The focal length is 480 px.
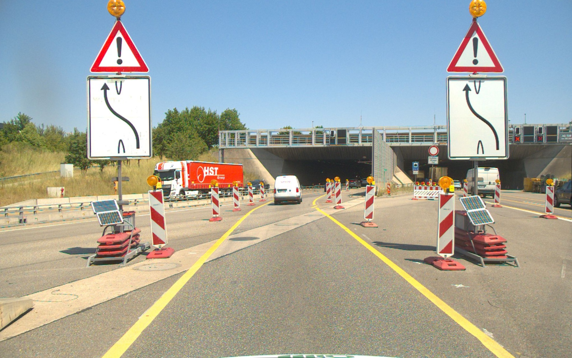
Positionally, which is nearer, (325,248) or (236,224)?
(325,248)

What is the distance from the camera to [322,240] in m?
11.7

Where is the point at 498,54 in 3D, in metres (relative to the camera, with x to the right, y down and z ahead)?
(4.23, -2.36, 9.80)

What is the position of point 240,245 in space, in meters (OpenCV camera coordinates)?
(-1.09, 1.46, 10.57)

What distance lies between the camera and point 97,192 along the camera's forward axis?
51639mm

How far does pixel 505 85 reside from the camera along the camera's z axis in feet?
32.2

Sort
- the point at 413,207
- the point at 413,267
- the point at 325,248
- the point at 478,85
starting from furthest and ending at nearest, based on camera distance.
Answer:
1. the point at 413,207
2. the point at 325,248
3. the point at 478,85
4. the point at 413,267

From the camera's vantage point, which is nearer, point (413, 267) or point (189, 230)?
point (413, 267)

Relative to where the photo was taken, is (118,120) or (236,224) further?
(236,224)

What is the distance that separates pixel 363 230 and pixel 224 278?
7.18 metres

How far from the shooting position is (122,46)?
9.74 metres

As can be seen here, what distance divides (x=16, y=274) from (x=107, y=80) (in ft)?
12.8

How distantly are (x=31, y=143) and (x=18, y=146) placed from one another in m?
2.81

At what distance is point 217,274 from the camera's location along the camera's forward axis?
7.41 m

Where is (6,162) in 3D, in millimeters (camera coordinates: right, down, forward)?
(-39320, -1836, 66435)

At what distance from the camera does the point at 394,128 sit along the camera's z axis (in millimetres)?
72665

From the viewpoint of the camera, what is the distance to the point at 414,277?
24.5 ft

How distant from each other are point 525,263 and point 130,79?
27.4ft

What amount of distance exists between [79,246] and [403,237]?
8013 millimetres

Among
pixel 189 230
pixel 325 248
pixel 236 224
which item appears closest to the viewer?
pixel 325 248

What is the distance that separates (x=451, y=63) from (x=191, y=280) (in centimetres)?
656

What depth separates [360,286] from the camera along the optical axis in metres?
6.82

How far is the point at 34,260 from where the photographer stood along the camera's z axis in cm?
976
